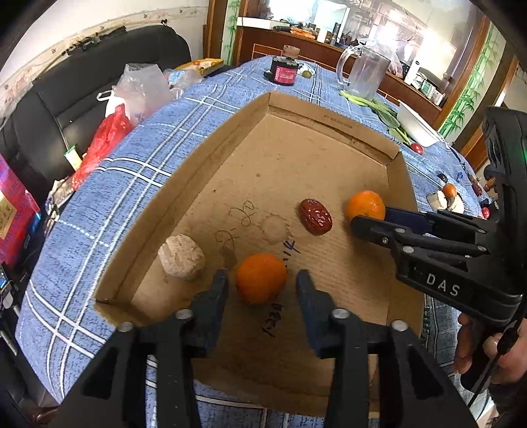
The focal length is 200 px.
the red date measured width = 23 millimeters
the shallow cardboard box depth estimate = 170 millimeters
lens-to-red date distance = 153 millimeters
